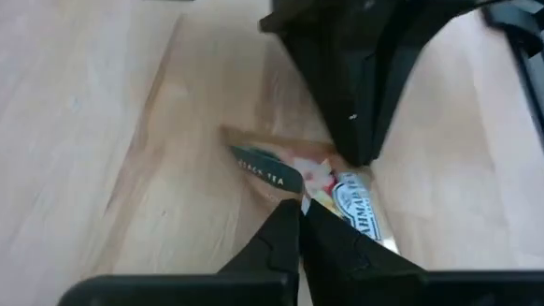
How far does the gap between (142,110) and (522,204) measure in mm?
206

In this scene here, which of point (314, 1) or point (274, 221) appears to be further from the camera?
point (314, 1)

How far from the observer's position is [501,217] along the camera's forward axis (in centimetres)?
16.2

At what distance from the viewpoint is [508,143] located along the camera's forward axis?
190 mm

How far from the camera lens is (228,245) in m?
0.115

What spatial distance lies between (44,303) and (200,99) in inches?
3.64

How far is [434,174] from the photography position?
16.0 cm

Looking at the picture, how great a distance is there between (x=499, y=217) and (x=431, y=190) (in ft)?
0.142

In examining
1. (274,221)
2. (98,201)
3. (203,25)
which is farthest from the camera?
(203,25)

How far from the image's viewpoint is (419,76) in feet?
0.628

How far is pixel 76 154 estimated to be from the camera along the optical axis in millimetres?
112

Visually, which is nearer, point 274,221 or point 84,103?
point 274,221

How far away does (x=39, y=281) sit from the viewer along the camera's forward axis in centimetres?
9.3

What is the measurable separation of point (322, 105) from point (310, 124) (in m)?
0.015

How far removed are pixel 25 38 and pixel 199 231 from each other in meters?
0.110

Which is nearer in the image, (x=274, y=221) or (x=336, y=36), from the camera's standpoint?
(x=274, y=221)

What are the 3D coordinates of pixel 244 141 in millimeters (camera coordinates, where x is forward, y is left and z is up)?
(134, 12, 5)

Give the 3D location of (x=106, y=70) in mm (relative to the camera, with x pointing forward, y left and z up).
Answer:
(130, 72, 36)

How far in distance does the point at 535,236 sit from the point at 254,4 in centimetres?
20.0

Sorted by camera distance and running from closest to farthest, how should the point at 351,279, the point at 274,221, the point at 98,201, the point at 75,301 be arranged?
the point at 75,301 < the point at 351,279 < the point at 274,221 < the point at 98,201

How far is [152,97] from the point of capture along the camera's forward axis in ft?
0.429

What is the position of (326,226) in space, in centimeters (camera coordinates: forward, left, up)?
(8.0, -1.4, -1.9)

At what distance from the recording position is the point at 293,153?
13.6cm
